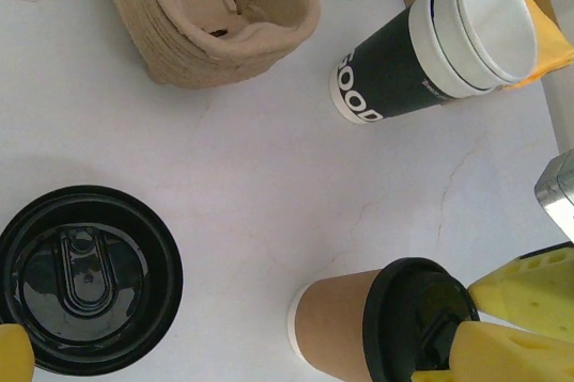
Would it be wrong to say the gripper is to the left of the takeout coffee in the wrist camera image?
no
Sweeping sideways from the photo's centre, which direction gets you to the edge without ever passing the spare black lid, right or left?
right
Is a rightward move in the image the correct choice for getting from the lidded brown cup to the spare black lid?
no
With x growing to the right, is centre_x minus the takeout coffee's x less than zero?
yes
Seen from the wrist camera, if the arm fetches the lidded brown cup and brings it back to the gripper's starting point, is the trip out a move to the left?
no
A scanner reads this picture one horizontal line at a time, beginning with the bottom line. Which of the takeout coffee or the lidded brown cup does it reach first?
the lidded brown cup
